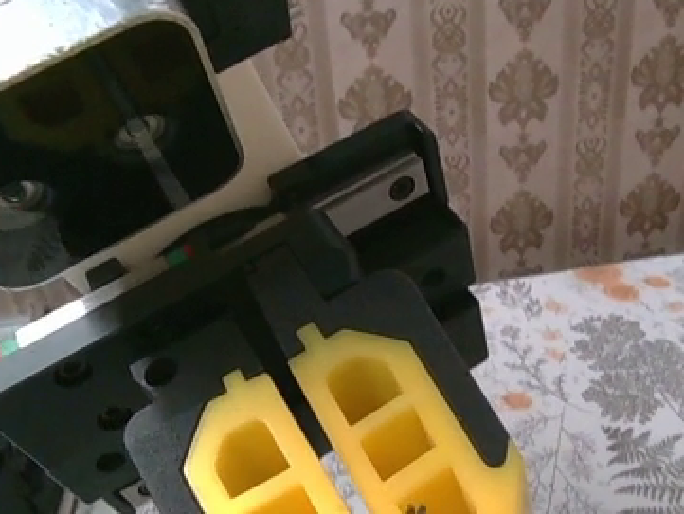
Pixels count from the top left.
(1) distance from camera to point column 527, row 31?
A. 390 cm
B. 68 cm
C. 218 cm
D. 122 cm
Solution: B. 68 cm
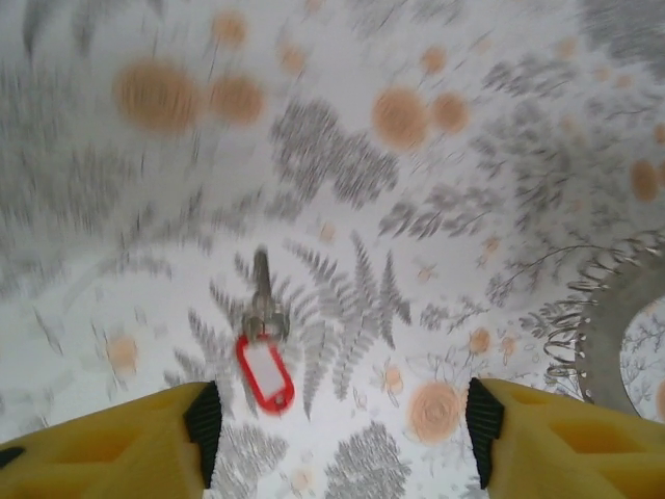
(2) distance from camera to point column 173, row 42?
A. 9 cm
B. 14 cm
C. 21 cm
D. 33 cm
Solution: C. 21 cm
